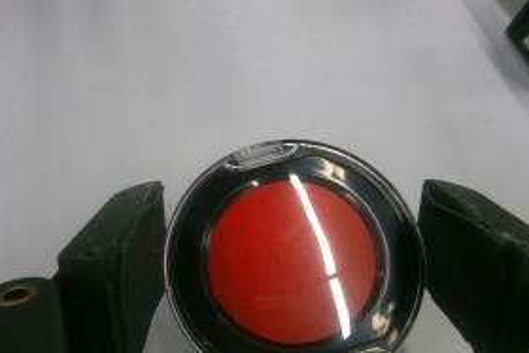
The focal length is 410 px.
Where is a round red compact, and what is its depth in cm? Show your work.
Location: (293, 250)
Edges: (167, 266), (424, 266)
Apparent size = 424 − 167 = 257 px
Actual size ≈ 5.4 cm
Depth = focal length × actual size ÷ apparent size = 410 × 5.4 ÷ 257 = 8.6 cm
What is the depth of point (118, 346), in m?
0.07
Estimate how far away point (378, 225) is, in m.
0.09
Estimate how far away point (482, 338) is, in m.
0.08
